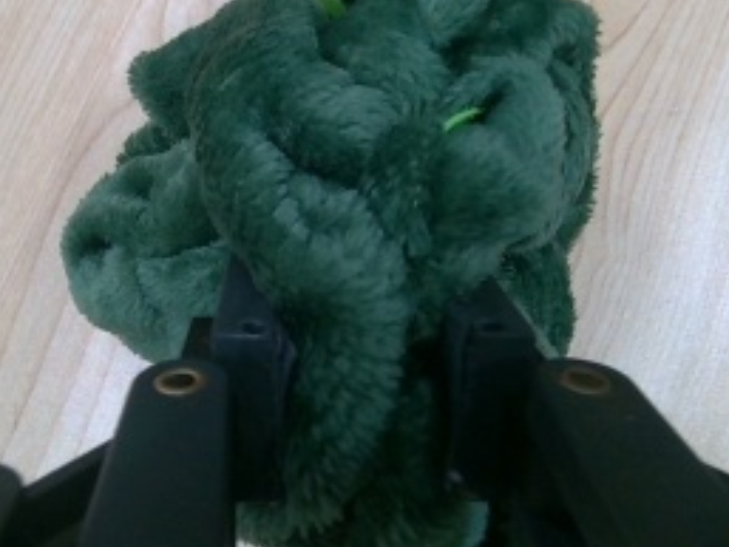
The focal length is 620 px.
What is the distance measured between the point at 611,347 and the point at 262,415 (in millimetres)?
123

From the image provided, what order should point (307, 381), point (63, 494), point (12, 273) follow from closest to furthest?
point (63, 494)
point (307, 381)
point (12, 273)

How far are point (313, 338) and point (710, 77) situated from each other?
15.4cm

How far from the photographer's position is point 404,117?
0.081m

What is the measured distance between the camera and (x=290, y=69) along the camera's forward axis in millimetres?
81

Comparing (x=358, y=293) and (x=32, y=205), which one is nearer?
(x=358, y=293)

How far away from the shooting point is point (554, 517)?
2.74 inches

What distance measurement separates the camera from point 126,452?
5.9 centimetres

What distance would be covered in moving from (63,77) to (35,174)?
30 millimetres

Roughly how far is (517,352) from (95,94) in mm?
145

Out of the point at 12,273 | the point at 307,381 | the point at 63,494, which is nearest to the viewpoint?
the point at 63,494

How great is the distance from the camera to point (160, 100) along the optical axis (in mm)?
117

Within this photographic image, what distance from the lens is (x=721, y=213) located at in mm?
178

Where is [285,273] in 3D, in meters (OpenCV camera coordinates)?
(-0.011, 0.000, 0.081)

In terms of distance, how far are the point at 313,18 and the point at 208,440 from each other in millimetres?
59

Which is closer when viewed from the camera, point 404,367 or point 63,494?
point 63,494

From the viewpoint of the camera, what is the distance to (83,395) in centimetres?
16.2

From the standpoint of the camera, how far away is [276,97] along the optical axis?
8.1cm

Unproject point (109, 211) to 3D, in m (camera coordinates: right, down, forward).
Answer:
(-0.050, -0.012, 0.114)

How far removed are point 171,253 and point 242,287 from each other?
0.023m

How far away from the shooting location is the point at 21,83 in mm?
167

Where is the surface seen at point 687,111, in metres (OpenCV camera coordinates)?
(0.088, -0.045, 0.180)

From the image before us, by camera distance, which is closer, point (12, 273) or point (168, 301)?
point (168, 301)
